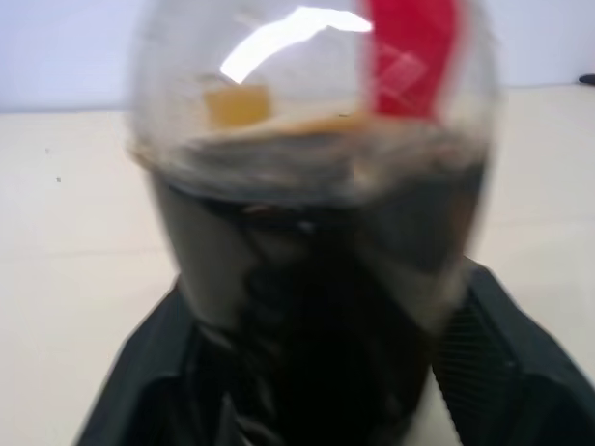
Q1. I'd like the distance from the camera to point column 192, row 321. [metres]
A1. About 0.067 m

Q2. please estimate depth for point column 466, row 319
[metres]
A2. About 0.068 m

Q3. Find the distance between point column 493, row 326 and the camera. [metres]
A3. About 0.064 m

Q4. Point column 466, row 319 is how far from point column 493, row 326 in metres?
A4. About 0.005 m

Q5. Camera-to-point column 539, row 331 range in metres?
A5. About 0.067 m

